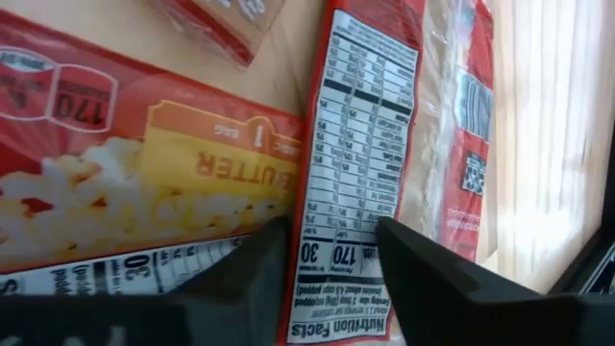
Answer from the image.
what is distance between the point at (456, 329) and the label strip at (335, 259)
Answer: 0.042 m
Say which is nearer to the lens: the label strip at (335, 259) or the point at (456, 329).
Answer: the point at (456, 329)
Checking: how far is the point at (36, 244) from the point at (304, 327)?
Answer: 0.070 m
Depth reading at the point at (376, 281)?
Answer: 0.106 m
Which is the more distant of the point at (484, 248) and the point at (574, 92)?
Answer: the point at (574, 92)
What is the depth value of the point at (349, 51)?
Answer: 0.098 m
